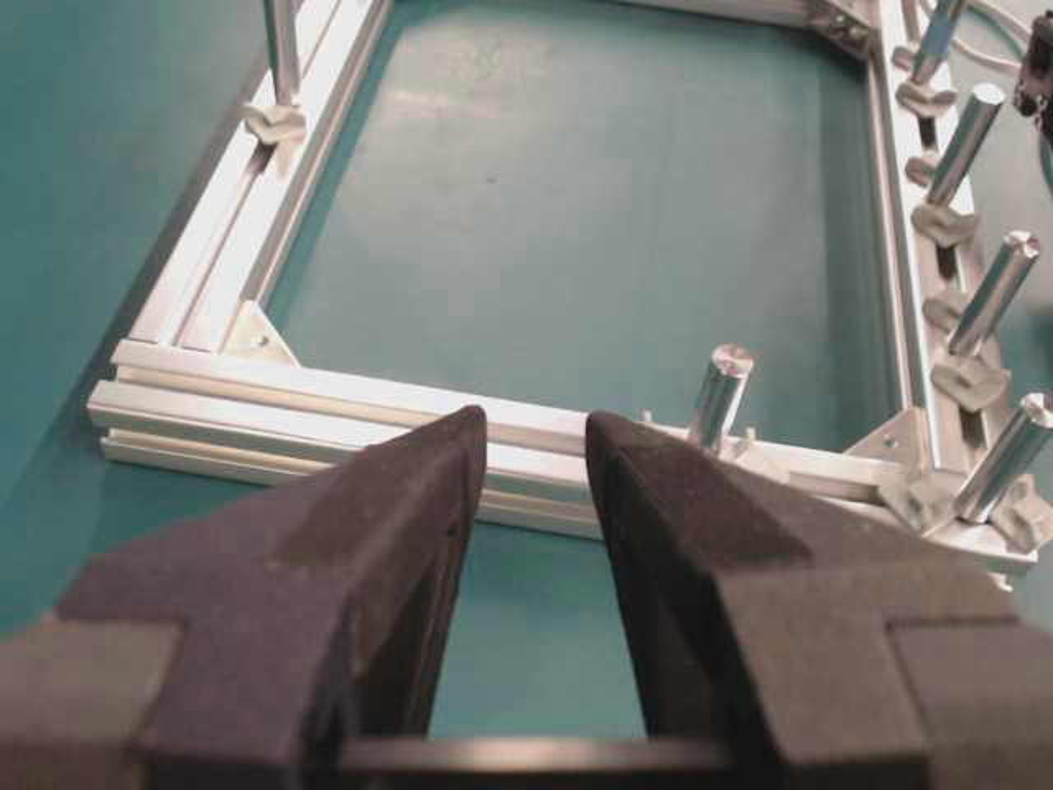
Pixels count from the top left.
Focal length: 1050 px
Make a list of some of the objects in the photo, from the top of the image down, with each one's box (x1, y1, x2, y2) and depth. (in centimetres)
- aluminum profile frame: [89, 0, 1037, 574], 35.2 cm
- metal rod: [263, 0, 301, 105], 42.5 cm
- metal rod: [910, 0, 967, 86], 48.5 cm
- metal rod: [926, 82, 1005, 206], 38.8 cm
- metal rod: [949, 230, 1040, 356], 33.5 cm
- metal rod: [688, 344, 755, 451], 29.8 cm
- metal rod: [954, 393, 1053, 523], 29.4 cm

